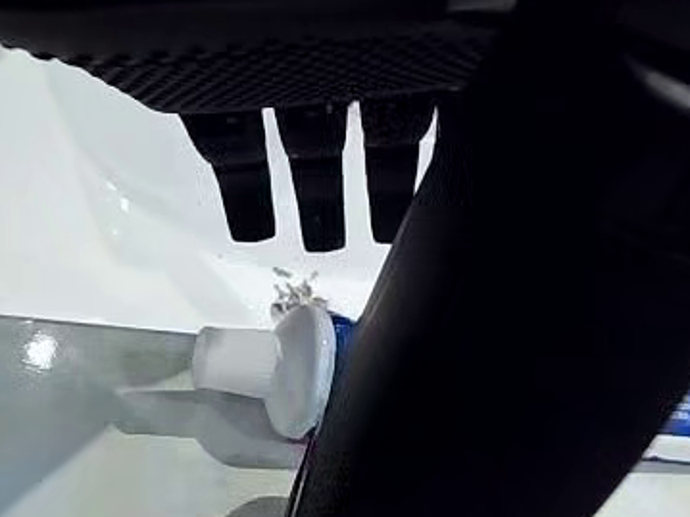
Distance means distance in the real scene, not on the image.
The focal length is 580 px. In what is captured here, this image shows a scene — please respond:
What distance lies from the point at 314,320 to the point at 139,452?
1.86 inches

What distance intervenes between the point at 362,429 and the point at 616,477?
0.080 ft

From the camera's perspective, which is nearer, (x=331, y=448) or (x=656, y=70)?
(x=656, y=70)

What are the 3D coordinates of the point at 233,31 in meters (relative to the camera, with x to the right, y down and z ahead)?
(-0.011, -0.024, 0.062)

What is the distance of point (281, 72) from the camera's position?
7.2 cm

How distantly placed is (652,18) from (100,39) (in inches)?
2.00

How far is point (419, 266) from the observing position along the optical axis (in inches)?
2.03

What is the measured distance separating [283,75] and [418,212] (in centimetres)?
3.2

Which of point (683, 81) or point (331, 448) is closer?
point (683, 81)

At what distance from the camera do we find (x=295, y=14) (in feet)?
0.192

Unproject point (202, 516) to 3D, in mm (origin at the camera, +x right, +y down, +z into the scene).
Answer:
(-29, 53, 123)

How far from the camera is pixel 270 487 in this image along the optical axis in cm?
13.4

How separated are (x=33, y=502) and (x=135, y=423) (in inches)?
1.02

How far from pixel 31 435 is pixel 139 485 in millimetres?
25

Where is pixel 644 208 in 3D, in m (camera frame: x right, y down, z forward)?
(0.022, -0.004, 0.042)

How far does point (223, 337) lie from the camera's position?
0.482 feet

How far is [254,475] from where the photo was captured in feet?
0.444

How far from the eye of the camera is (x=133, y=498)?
0.121 metres

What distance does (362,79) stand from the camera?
0.073 m

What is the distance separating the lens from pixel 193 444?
0.448 feet
